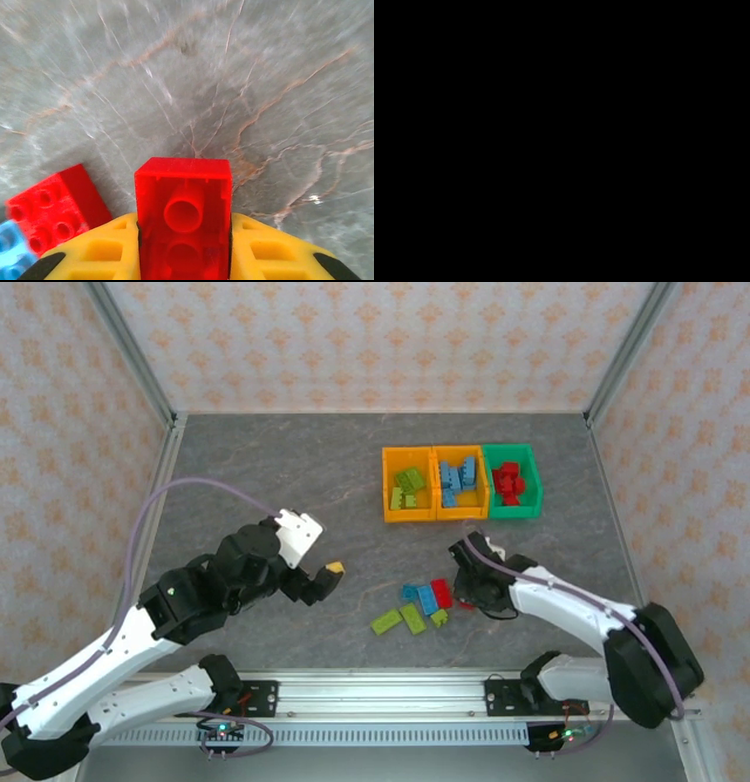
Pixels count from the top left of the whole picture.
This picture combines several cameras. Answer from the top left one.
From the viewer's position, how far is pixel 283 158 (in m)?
0.11

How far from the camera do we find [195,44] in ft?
0.35

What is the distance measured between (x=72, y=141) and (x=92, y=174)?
20mm

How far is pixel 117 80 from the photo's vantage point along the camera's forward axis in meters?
0.11

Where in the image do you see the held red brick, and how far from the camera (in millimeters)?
(184, 201), 79 millimeters

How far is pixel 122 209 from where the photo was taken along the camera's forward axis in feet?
0.40

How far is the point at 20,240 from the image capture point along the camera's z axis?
0.11m

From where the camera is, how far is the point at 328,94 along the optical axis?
0.333 feet

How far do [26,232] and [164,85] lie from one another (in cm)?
9.4

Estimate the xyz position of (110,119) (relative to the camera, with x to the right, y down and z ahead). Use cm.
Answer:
(-3.8, -1.0, 11.7)

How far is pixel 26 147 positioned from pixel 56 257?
0.09 metres

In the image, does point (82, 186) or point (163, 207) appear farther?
point (82, 186)

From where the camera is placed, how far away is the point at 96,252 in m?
0.07

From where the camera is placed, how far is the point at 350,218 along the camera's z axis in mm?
107

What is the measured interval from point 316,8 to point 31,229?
160 millimetres

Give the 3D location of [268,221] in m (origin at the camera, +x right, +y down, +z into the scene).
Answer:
(0.039, 0.039, 0.113)

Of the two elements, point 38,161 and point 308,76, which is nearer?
point 308,76
